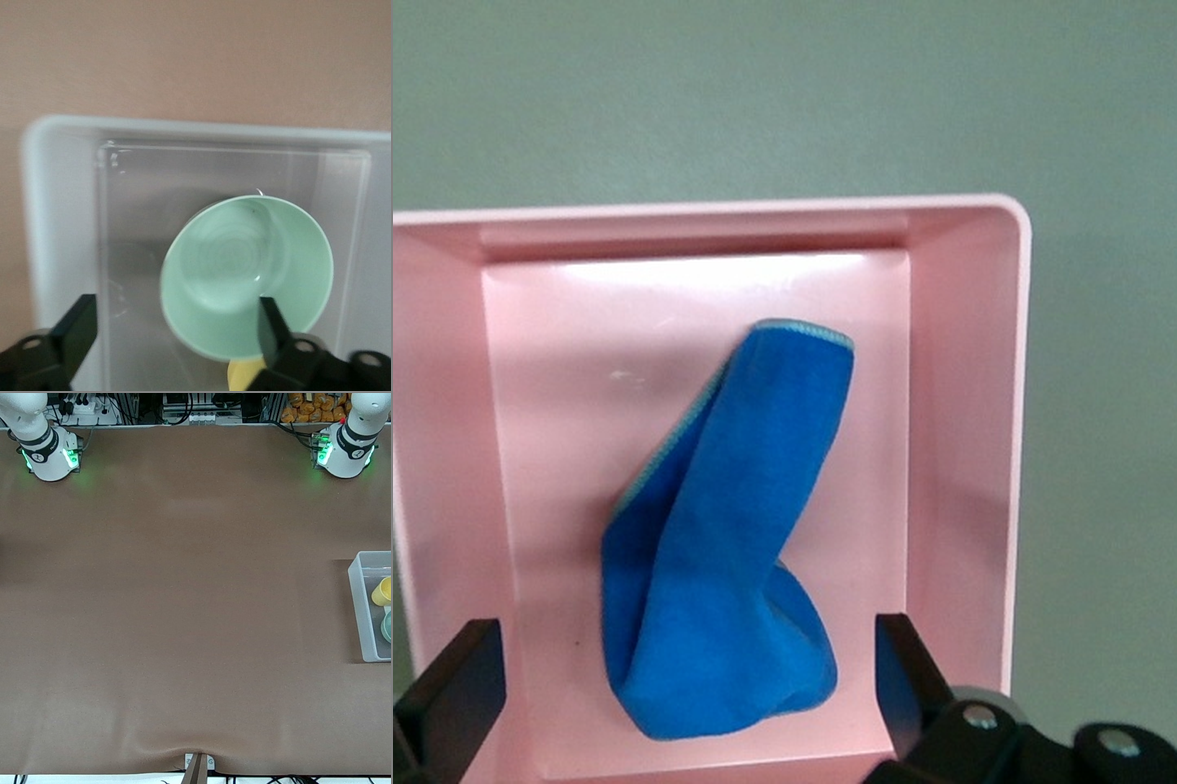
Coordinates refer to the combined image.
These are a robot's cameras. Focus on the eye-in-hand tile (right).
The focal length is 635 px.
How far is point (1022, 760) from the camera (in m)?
0.10
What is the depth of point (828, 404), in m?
0.29
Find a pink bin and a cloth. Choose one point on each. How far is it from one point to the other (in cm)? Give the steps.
Pink bin: pixel (697, 219), depth ≈ 23.6 cm
Cloth: pixel (722, 539), depth ≈ 29.3 cm
Offset across the image ≈ 13.3 cm
Depth offset = 29.3 - 23.6 = 5.7 cm
Total distance = √(offset across the image² + depth offset²) = √(13.3² + 5.7²) = 14.5 cm
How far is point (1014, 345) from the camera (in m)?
0.24
